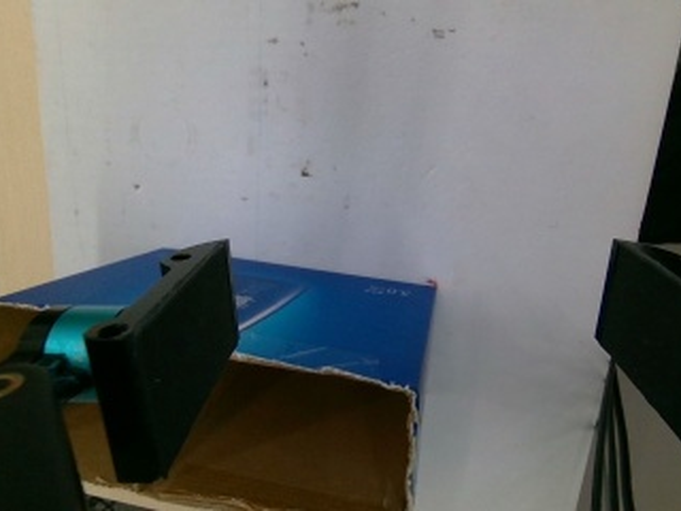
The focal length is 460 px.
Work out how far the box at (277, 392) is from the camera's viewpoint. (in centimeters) 38
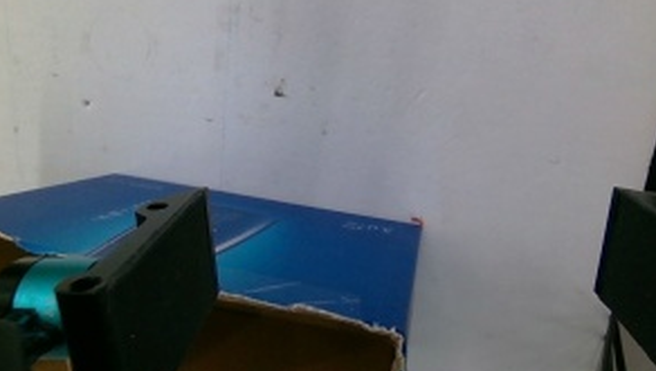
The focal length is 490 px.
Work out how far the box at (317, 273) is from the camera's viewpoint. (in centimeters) 24
